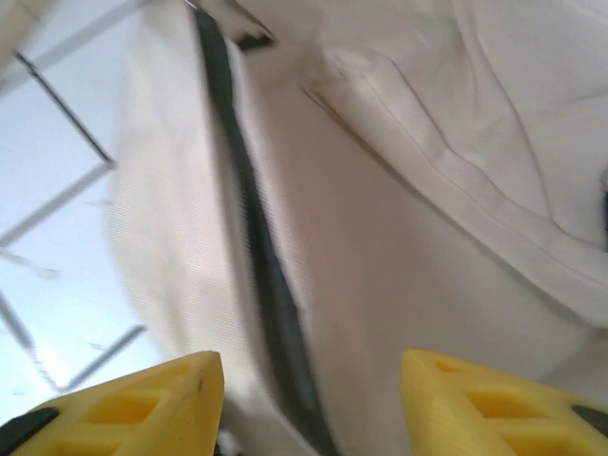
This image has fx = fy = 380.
Prompt: How much distance separates the camera from the spot at (x=382, y=195)?
Options: 13.5 centimeters | 5.5 centimeters | 21.1 centimeters | 8.6 centimeters
Response: 21.1 centimeters

Prompt: Given 4 centimeters, is the spot at (x=37, y=436) nearer the camera than that?
Options: Yes | No
Response: No

Prompt: What's the range from the camera to the spot at (x=431, y=229)?
Options: 54.5 centimeters | 33.3 centimeters | 20.4 centimeters | 12.5 centimeters
Response: 20.4 centimeters

